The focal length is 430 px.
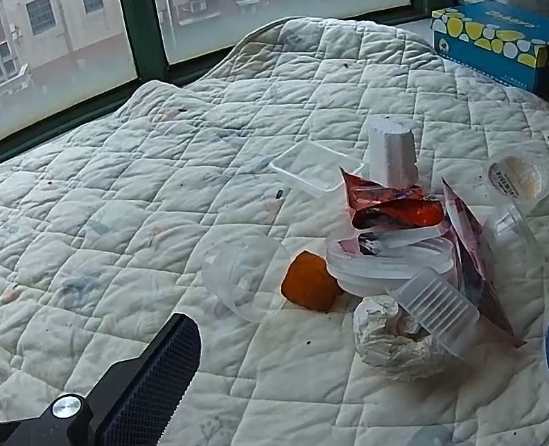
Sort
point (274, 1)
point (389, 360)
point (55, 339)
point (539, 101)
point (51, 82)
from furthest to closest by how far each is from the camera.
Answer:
point (274, 1) > point (51, 82) > point (539, 101) > point (55, 339) > point (389, 360)

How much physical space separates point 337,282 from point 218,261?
0.417ft

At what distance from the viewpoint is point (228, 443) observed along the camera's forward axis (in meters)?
0.262

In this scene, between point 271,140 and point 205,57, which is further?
point 205,57

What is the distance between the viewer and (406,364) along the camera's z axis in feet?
0.794

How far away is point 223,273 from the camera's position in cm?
37.6

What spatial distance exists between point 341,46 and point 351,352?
55.3 cm

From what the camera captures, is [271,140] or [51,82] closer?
[271,140]

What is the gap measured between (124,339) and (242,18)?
0.626m

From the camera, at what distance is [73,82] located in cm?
67.4

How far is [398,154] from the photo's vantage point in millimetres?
372

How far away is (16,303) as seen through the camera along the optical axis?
15.19 inches

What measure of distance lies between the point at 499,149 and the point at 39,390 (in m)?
0.534

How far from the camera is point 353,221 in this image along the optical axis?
1.153 ft

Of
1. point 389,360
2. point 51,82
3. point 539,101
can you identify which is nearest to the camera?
point 389,360

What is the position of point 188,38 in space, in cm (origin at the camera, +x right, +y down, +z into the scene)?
(-17.0, -32.9, 72.0)

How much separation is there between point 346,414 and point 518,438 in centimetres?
11.5

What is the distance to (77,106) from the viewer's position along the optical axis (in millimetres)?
693

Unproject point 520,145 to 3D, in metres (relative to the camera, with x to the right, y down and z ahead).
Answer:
(0.285, -0.091, 0.433)

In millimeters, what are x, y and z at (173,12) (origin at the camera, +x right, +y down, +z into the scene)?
(-195, -362, 678)

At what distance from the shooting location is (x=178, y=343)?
0.345ft

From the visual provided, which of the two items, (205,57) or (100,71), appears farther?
(205,57)

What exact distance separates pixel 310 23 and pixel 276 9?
9.4 centimetres
